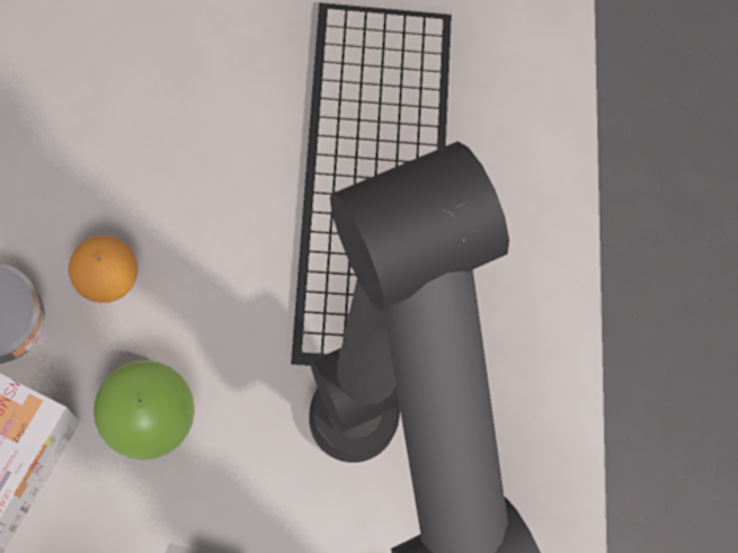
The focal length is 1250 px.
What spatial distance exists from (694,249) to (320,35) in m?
0.879

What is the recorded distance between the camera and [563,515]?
1.102 metres

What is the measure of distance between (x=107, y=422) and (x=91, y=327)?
12.1 cm

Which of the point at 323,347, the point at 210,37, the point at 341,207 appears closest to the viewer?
the point at 341,207

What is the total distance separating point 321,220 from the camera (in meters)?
1.147

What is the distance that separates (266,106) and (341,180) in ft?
0.357

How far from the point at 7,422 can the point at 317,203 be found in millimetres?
334

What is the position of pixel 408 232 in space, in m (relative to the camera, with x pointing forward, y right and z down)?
(0.559, 0.018, -0.020)

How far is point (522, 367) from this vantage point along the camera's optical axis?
1137mm

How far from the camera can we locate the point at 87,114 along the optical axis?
1.179 metres

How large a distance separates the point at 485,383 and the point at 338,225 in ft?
0.342

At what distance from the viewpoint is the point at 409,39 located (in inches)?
47.43

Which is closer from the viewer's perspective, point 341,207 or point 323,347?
point 341,207

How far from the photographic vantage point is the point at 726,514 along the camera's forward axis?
1.762 metres

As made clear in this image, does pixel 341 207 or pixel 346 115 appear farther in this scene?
pixel 346 115

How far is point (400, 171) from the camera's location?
576mm

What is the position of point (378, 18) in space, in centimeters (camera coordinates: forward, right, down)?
(120.9, 0.9, -24.9)

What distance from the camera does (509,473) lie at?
1.109m

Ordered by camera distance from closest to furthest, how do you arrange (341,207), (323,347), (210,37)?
(341,207) < (323,347) < (210,37)

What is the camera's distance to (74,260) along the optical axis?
42.87 inches

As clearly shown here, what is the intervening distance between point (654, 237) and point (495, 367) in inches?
32.09

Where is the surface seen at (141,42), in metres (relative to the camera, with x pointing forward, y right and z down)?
(1.204, -0.218, -0.224)
